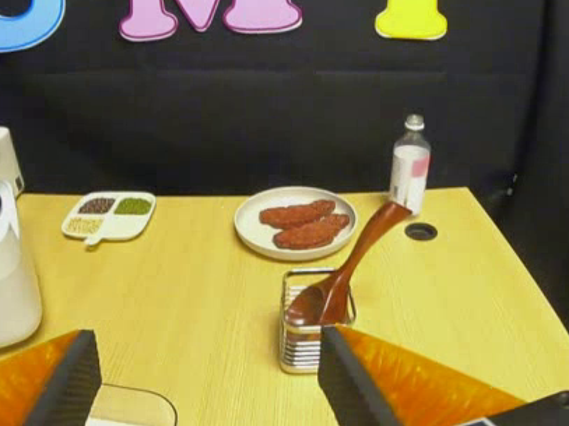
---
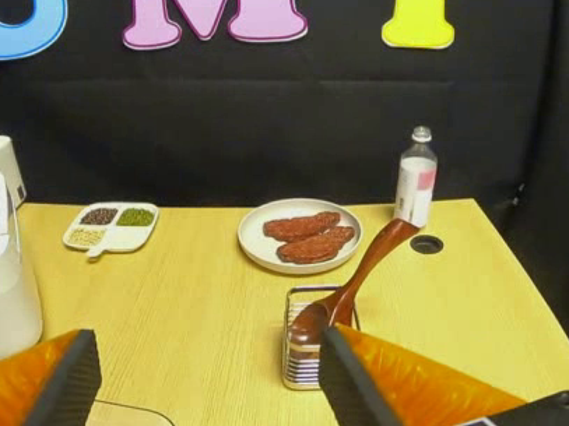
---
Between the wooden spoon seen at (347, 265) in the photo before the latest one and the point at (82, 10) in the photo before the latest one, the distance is 0.710 m.
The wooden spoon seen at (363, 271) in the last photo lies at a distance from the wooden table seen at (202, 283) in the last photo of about 0.270 m.
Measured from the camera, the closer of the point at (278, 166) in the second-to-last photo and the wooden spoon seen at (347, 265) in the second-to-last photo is the wooden spoon seen at (347, 265) in the second-to-last photo.
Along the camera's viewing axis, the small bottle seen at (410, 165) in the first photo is 0.691 m out.
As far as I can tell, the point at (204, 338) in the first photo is 0.528 m from the camera.
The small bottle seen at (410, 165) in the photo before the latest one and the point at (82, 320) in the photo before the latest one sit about 0.544 m from each other.
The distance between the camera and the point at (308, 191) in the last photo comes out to 0.965 m.
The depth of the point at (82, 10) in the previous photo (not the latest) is 0.713 m.
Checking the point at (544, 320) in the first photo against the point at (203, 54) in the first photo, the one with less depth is the point at (544, 320) in the first photo.
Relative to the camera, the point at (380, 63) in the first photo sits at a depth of 0.838 m.
